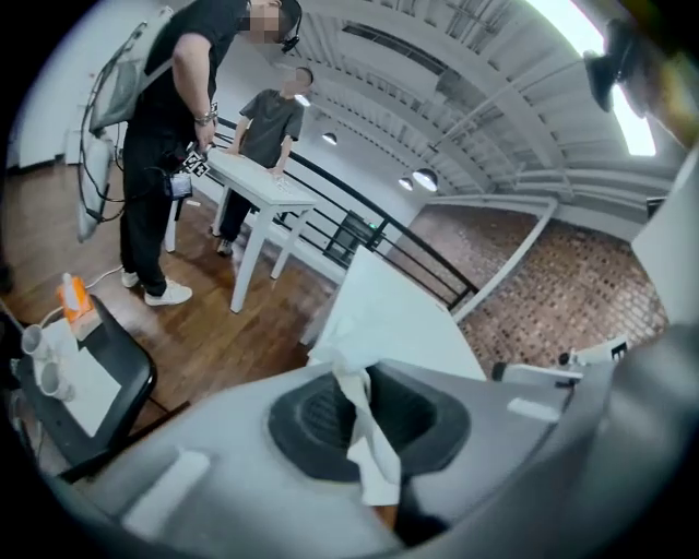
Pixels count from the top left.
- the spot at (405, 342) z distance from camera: 14 in
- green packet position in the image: no green packet visible
